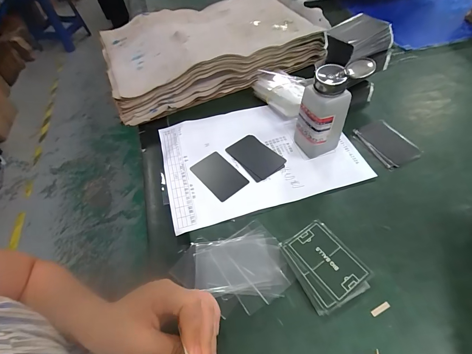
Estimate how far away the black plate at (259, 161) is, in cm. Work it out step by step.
Edges: (240, 139), (273, 173)
Actual size ≈ 7.7 cm
Size in pixels = sqrt((273 - 240)^2 + (173 - 139)^2) = 47 px
Focal length ≈ 270 px
Distance from the camera = focal length * actual size / size in pixels = 270 * 7.7 / 47 = 44.2 cm
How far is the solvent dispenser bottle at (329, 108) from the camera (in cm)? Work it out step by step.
Edges: (360, 58), (310, 158)
Actual size ≈ 15.8 cm
Size in pixels = sqrt((360 - 310)^2 + (158 - 58)^2) = 112 px
Distance from the camera = focal length * actual size / size in pixels = 270 * 15.8 / 112 = 38.1 cm
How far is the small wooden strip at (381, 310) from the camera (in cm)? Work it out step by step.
Edges: (371, 315), (389, 303)
Actual size ≈ 2.2 cm
Size in pixels = sqrt((389 - 371)^2 + (315 - 303)^2) = 22 px
Distance from the camera = focal length * actual size / size in pixels = 270 * 2.2 / 22 = 27.0 cm
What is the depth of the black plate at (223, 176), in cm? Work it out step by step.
Edges: (203, 158), (236, 192)
Actual size ≈ 7.3 cm
Size in pixels = sqrt((236 - 203)^2 + (192 - 158)^2) = 47 px
Distance from the camera = focal length * actual size / size in pixels = 270 * 7.3 / 47 = 41.9 cm
